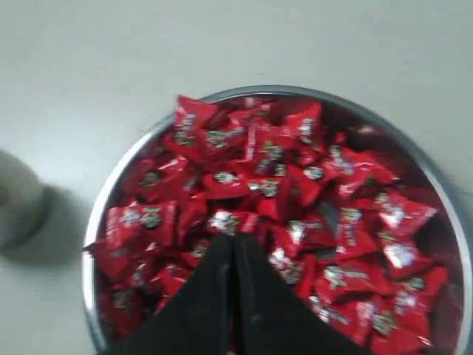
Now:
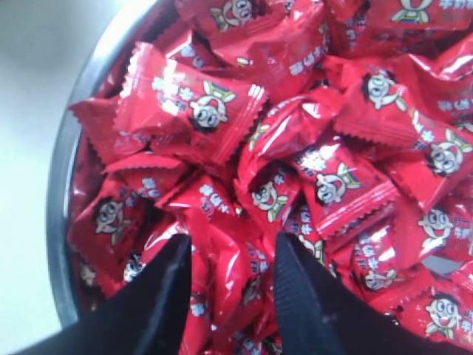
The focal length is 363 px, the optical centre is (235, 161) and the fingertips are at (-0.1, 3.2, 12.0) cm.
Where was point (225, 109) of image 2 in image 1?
[158, 215]
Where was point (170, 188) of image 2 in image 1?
[149, 275]
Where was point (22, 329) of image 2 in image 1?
out of view
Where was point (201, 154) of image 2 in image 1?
[157, 245]
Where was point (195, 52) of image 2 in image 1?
[139, 205]
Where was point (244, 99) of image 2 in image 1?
[165, 207]
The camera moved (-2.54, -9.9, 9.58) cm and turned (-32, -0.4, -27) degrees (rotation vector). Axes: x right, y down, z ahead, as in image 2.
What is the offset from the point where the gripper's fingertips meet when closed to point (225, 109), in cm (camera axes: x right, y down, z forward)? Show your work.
Same point in image 1: (158, 215)
Lens distortion: small
Without the rotation = (158, 215) rotated by (32, 0.4, 27) degrees = (186, -36)
Shift in y = -36 - 109 = -145 px
Pixels from centre = -36 - 161 = -197 px
Depth = (focal length * move down - pixels from centre * move ahead) / shift = (363 * (-9.9) - (-197) * 9.58) / (-145) = (-3593.7 - (-1887.26)) / (-145) = -1706.44 / (-145) = 11.8 cm
Right of the camera = (x - centre x) * depth / focal length = (225 - 235) * 11.8 / 363 = -0.3 cm
Down from the camera = (y - centre y) * depth / focal length = (109 - 161) * 11.8 / 363 = -1.7 cm
From the fingertips = (right, down, depth) - fingertips = (-0.3, -1.7, 11.8) - (-0.1, 3.2, 12.0) = (-0.2, -4.9, -0.2) cm
Is that point where the fingertips would close? no
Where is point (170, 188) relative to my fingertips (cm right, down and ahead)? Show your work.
Same point in image 1: (149, 275)
Lens distortion: small
Without the rotation = (149, 275) rotated by (32, 0.4, 27) degrees = (156, 22)
Shift in y = 22 - 188 = -166 px
Pixels from centre = 22 - 161 = -139 px
Depth = (focal length * move down - pixels from centre * move ahead) / shift = (363 * (-9.9) - (-139) * 9.58) / (-166) = (-3593.7 - (-1331.62)) / (-166) = -2262.08 / (-166) = 13.6 cm
Right of the camera = (x - centre x) * depth / focal length = (170 - 235) * 13.6 / 363 = -2.4 cm
Down from the camera = (y - centre y) * depth / focal length = (188 - 161) * 13.6 / 363 = 1.0 cm
From the fingertips = (right, down, depth) - fingertips = (-2.4, 1.0, 13.6) - (-0.1, 3.2, 12.0) = (-2.3, -2.2, 1.6) cm
Is that point where the fingertips would close? no
